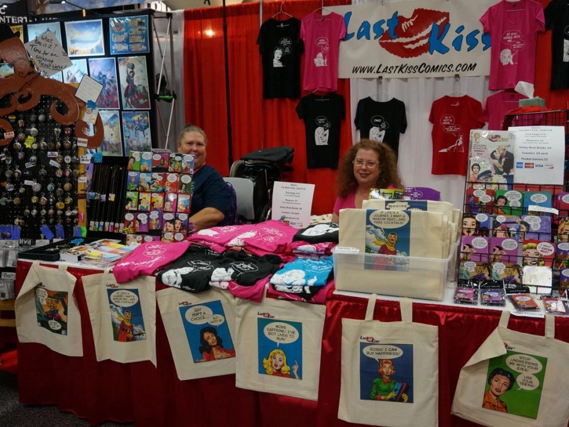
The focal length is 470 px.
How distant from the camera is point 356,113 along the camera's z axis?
4924 millimetres

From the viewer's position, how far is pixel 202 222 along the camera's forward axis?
2.75m

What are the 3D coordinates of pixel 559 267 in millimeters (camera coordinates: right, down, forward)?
(1054, 206, 1815)

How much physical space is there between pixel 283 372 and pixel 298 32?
4.01 m

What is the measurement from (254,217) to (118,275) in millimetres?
2084

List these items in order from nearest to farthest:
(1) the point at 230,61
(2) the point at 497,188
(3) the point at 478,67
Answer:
(2) the point at 497,188 < (3) the point at 478,67 < (1) the point at 230,61

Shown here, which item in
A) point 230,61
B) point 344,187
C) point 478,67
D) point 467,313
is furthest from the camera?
point 230,61

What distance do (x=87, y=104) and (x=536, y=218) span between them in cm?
225

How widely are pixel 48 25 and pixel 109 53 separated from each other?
0.98 m

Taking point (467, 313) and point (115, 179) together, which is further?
point (115, 179)

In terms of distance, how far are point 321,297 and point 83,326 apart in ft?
3.89

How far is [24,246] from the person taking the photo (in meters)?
2.60

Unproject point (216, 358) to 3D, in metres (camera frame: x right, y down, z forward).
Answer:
(-0.28, 0.60, 1.99)

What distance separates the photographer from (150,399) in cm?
215

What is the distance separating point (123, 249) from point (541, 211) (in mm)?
1872

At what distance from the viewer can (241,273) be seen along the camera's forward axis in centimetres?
189

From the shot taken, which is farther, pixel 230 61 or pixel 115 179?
pixel 230 61

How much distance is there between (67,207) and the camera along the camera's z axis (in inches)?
102

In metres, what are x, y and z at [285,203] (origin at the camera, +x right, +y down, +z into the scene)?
(0.00, -0.06, 2.83)

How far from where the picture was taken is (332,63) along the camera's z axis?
4.84m

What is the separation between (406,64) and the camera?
4.66 m

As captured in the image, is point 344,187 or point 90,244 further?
point 344,187

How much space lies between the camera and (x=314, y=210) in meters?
5.29
